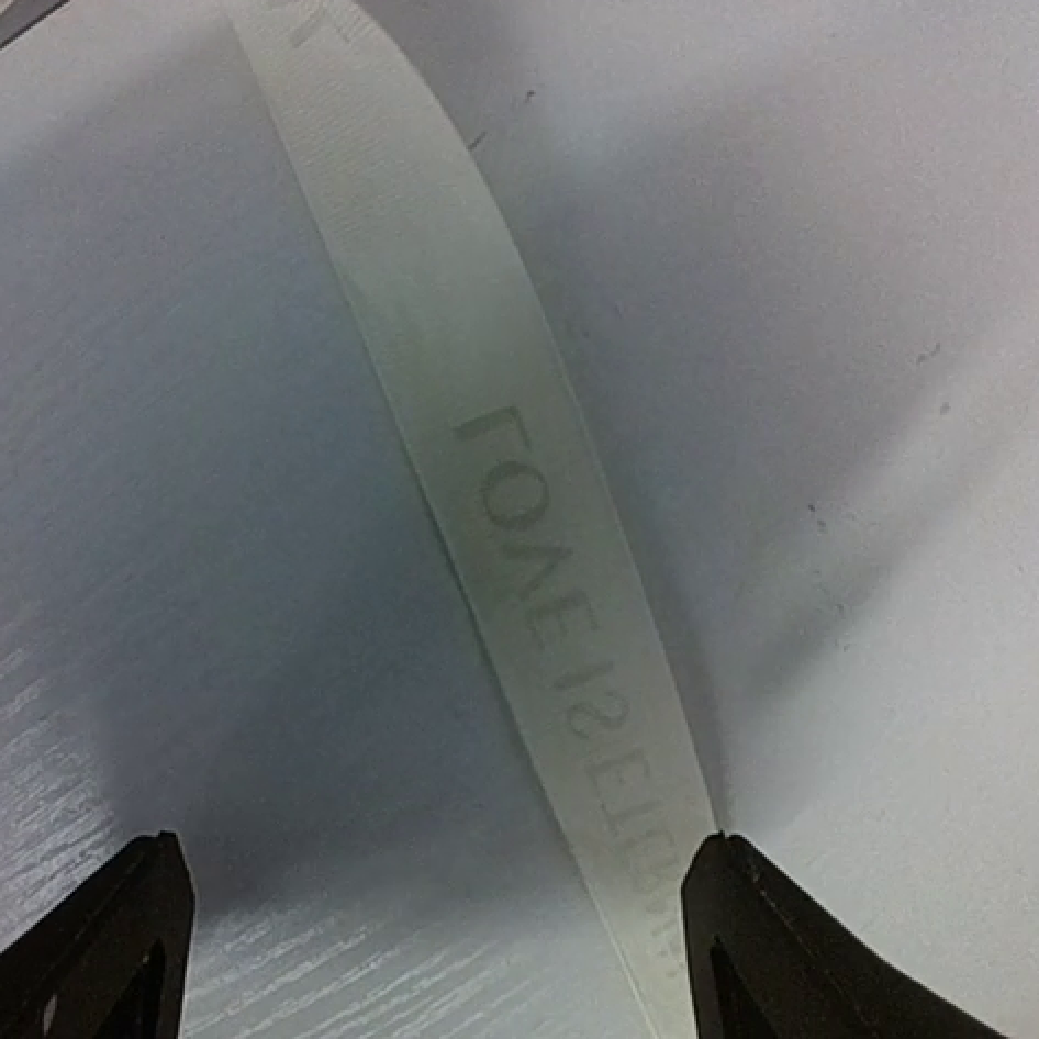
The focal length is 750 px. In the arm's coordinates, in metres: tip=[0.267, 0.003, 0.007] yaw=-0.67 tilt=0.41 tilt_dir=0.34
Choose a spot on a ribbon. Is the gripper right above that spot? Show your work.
Ribbon: pixel (510, 512)
Where the gripper would land: (429, 828)
Error right in the image: about 0.012 m
Error up in the image: about 0.049 m
Image right, in the arm's axes = (cos(yaw), sin(yaw)) = (cos(-0.67), sin(-0.67)) = (0.784, -0.621)
Image up, in the arm's axes = (-sin(yaw), cos(yaw)) = (0.621, 0.784)
Move = error right * image right + error up * image up = 0.012 * (0.784, -0.621) + 0.049 * (0.621, 0.784) = (0.040, 0.031) m
Goal = tip + move = (0.267, 0.003) + (0.040, 0.031) = (0.307, 0.034) m
Distance to move = sqrt(0.040^2 + 0.031^2) = 0.051 m
Lined up (within 0.02 m)? 0.051 >= 0.02, so no
